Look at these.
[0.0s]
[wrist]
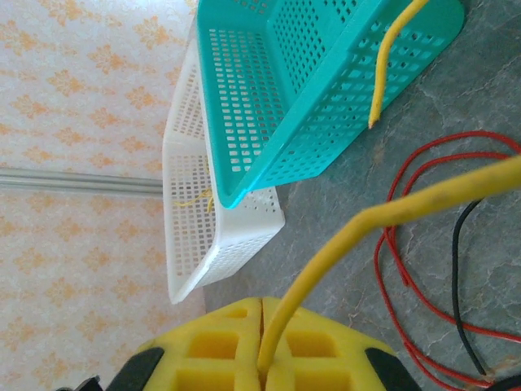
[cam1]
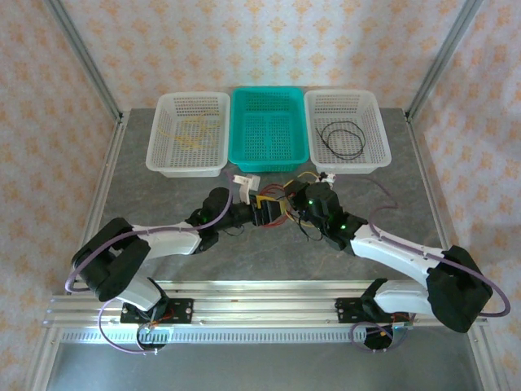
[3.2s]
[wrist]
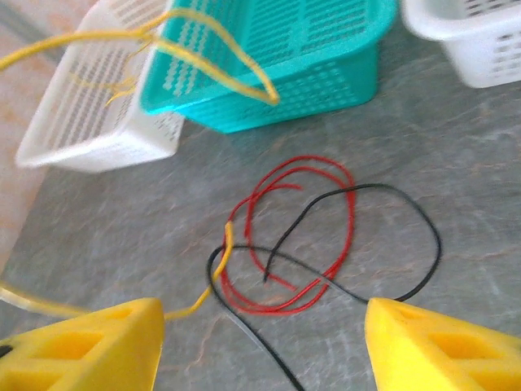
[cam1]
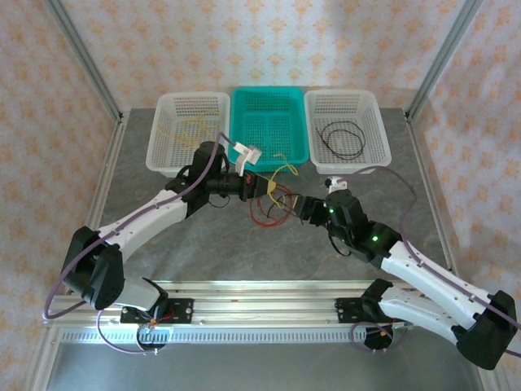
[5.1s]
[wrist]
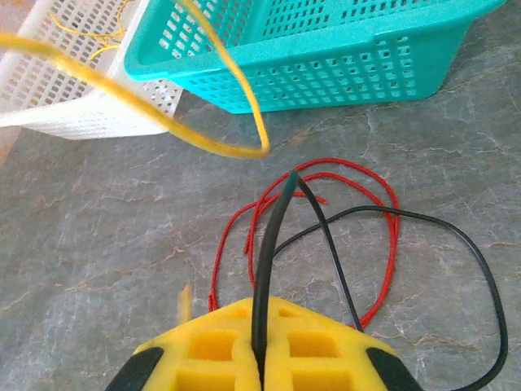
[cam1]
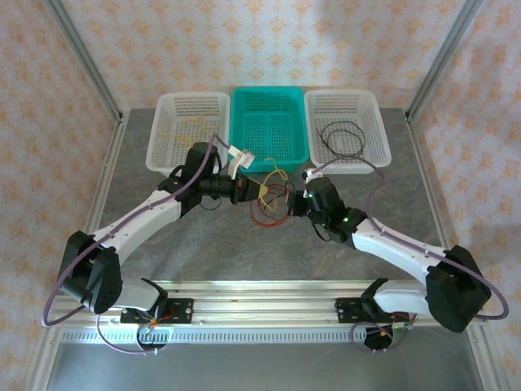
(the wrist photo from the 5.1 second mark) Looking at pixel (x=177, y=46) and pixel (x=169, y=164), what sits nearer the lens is pixel (x=177, y=46).
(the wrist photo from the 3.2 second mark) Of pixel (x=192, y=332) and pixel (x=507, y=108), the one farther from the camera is pixel (x=192, y=332).
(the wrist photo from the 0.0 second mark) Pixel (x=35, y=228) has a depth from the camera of 27.3 in.
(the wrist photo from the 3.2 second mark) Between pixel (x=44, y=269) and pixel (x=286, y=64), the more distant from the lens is pixel (x=44, y=269).
